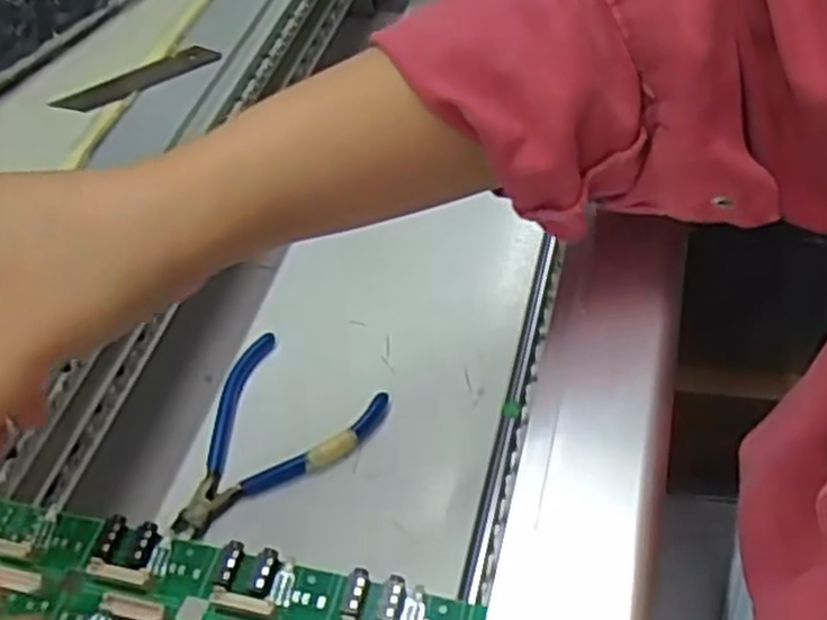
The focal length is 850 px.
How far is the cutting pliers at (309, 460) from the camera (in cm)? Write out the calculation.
Edges: (276, 338), (173, 534)
True span across the view ≈ 10.8 cm
Span in the image = √((276 − 173)² + (534 − 338)²) = 221 px
Depth = focal length × true span ÷ span in the image = 850 × 10.8 ÷ 221 = 41.5 cm
